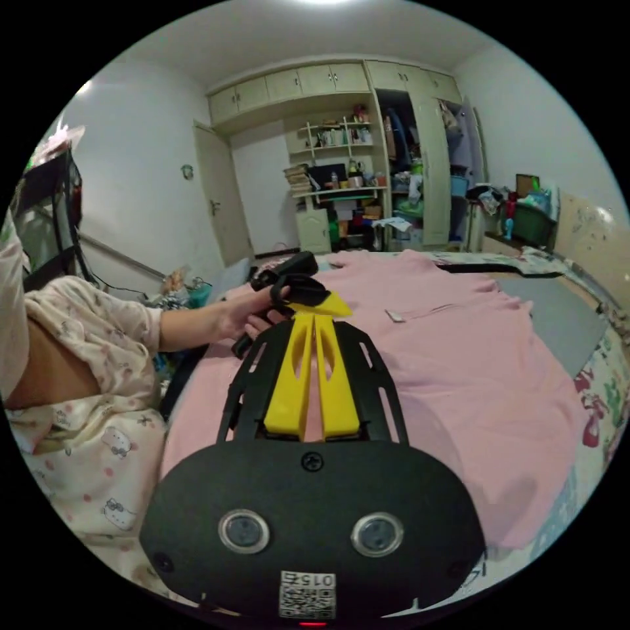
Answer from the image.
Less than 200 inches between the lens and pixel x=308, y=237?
yes
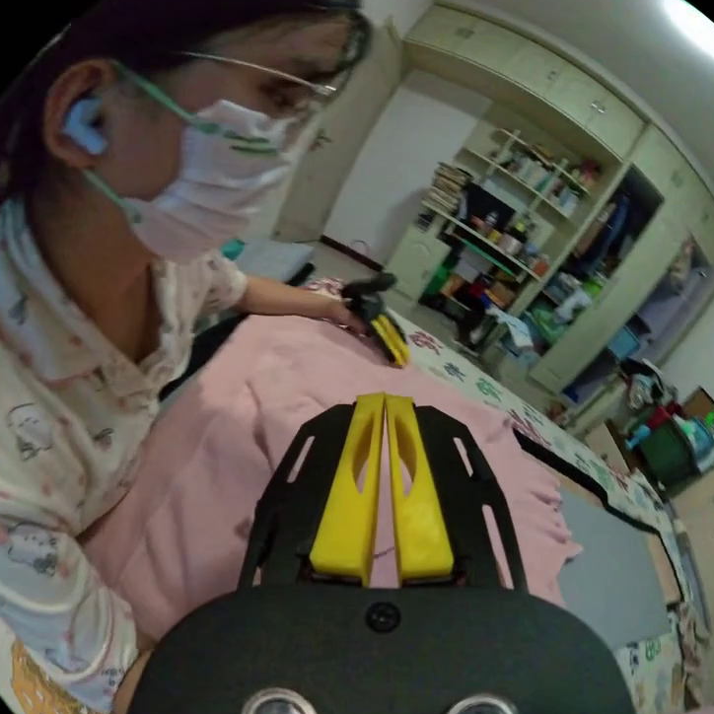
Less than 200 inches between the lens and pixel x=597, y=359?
yes
